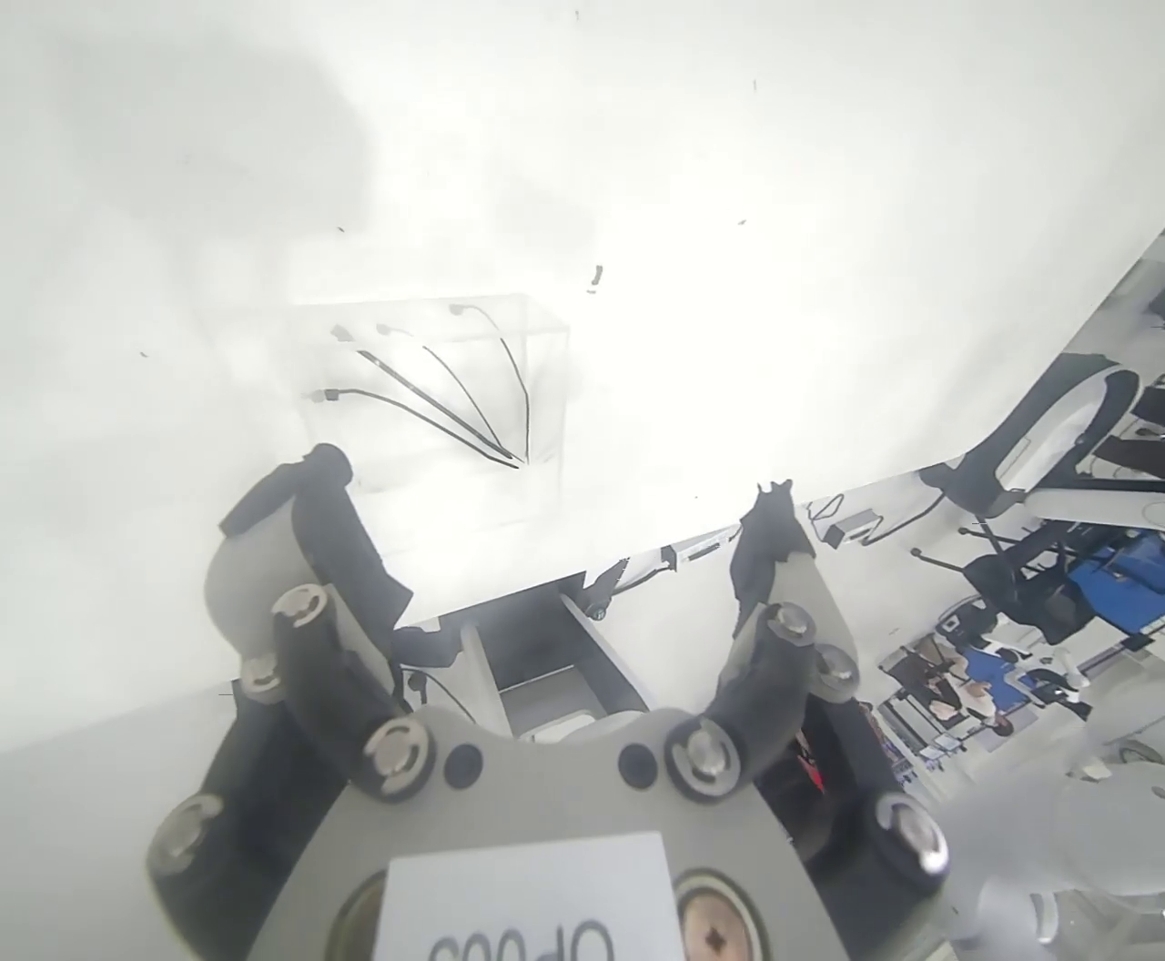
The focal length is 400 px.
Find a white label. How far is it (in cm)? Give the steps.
Pixel: (596, 899)
Edges: (384, 896), (673, 896)
Size in the image = 673 - 384 = 289 px
Physical size: about 3.4 cm
Depth = focal length * physical size / size in the image = 400 * 3.4 / 289 = 4.7 cm
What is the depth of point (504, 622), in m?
0.790
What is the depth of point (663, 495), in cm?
29.5
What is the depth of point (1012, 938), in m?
0.395
